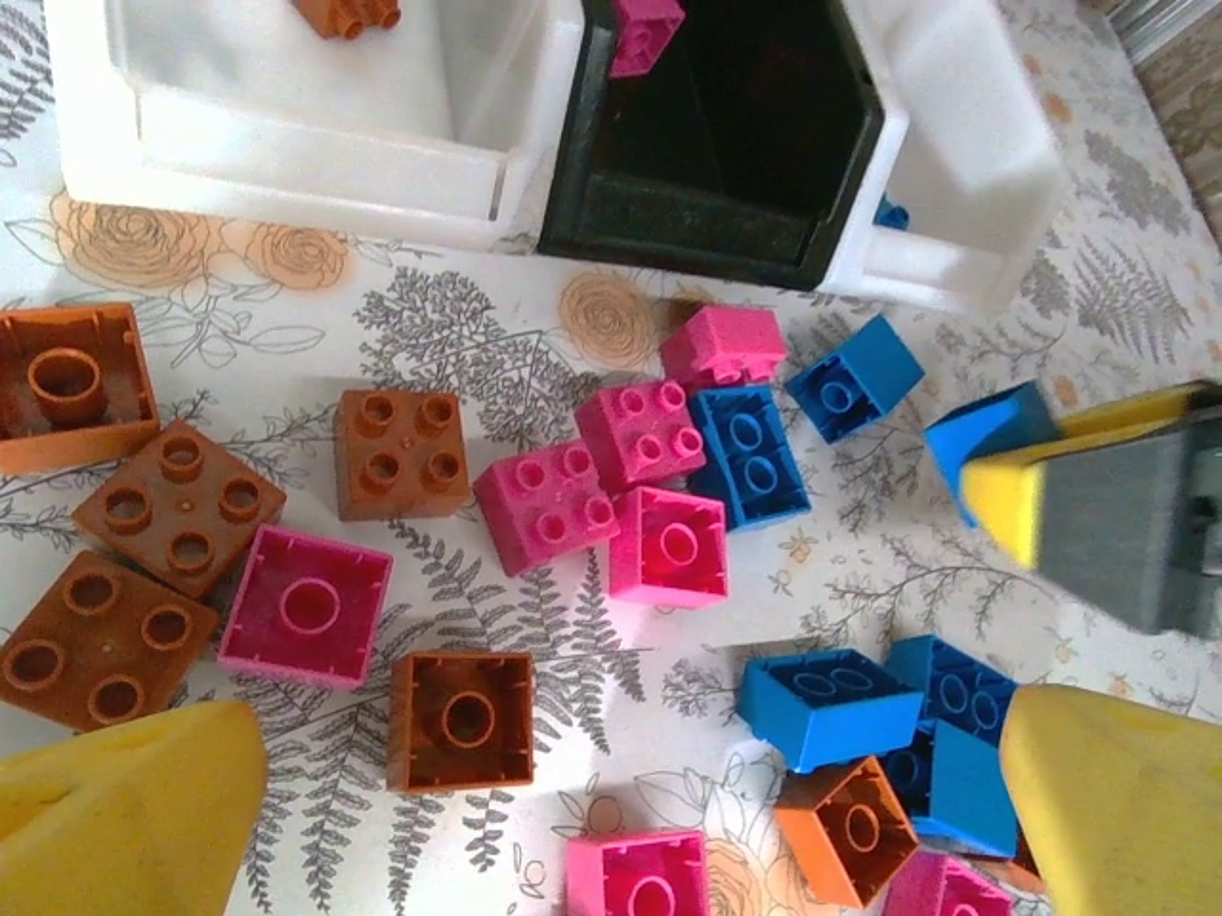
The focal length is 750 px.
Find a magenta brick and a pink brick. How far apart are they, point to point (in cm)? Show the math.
Magenta brick: at (631, 873), depth ~ 18.8 cm
Pink brick: at (308, 605), depth ~ 17.4 cm
Gap in the image plane ~ 10.4 cm
Depth gap = 18.8 - 17.4 = 1.4 cm
Total distance = sqrt(gap in the image plane**2 + depth gap**2) = sqrt(10.4**2 + 1.4**2) = 10.5 cm
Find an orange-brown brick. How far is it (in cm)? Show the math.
Position in the image: (401, 449)
Opposite edges: (337, 456), (464, 456)
Apparent size = 464 - 337 = 127 px
Actual size ~ 3.3 cm
Distance from the camera = focal length * actual size / apparent size = 750 * 3.3 / 127 = 19.5 cm
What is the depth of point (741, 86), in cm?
31.4
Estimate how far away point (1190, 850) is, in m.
0.064
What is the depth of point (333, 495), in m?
0.205
